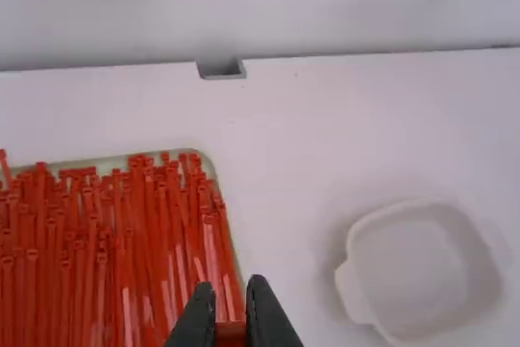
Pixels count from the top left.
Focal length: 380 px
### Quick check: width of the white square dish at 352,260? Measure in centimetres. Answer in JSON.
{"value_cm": 14.6}

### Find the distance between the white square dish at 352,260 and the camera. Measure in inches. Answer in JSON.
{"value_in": 15.2}

